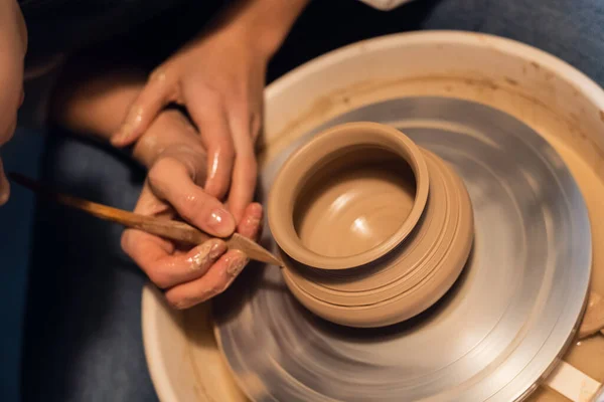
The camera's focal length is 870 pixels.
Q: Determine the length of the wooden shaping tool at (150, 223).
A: About 22.4cm.
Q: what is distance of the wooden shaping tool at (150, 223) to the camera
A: About 69.2cm.
